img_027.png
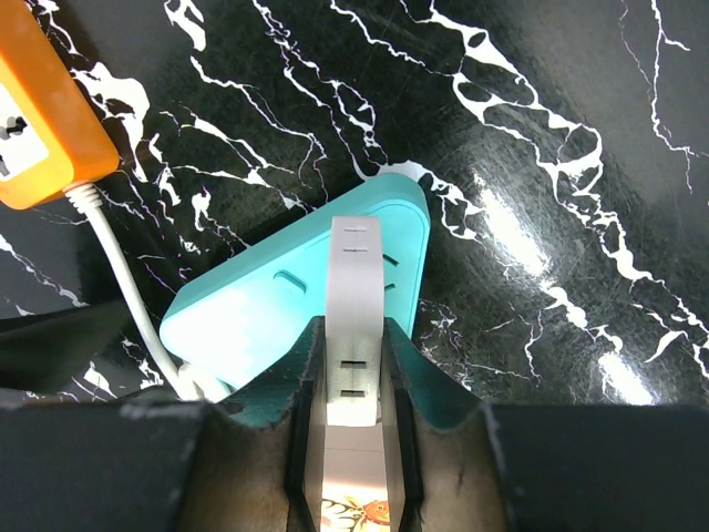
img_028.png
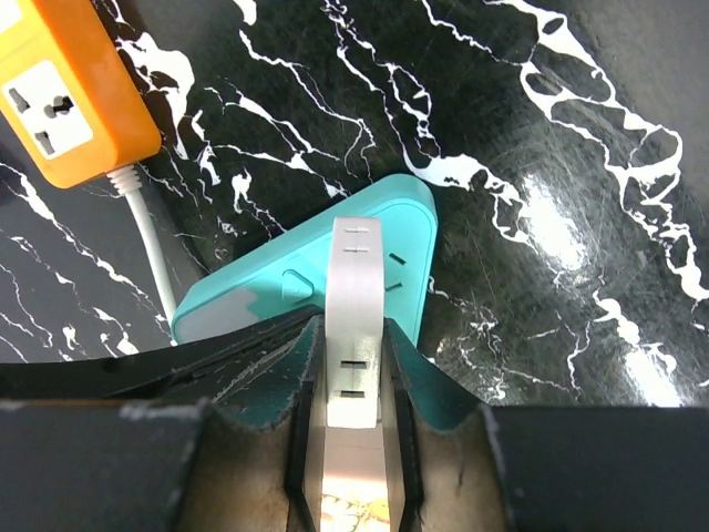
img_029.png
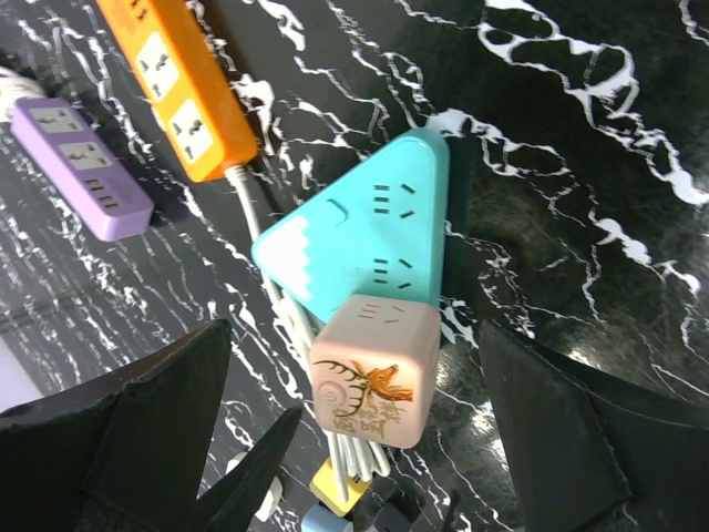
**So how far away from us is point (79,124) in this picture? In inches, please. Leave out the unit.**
16.5

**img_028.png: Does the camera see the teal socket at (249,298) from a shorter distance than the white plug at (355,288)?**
No.

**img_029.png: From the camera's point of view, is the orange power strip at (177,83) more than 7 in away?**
Yes.

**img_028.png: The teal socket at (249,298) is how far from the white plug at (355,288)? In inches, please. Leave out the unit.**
3.3

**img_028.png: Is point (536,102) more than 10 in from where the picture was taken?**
No.

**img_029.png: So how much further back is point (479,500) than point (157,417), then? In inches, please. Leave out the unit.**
8.6

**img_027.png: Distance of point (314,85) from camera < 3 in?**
No.

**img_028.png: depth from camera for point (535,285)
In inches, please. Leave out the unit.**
8.1

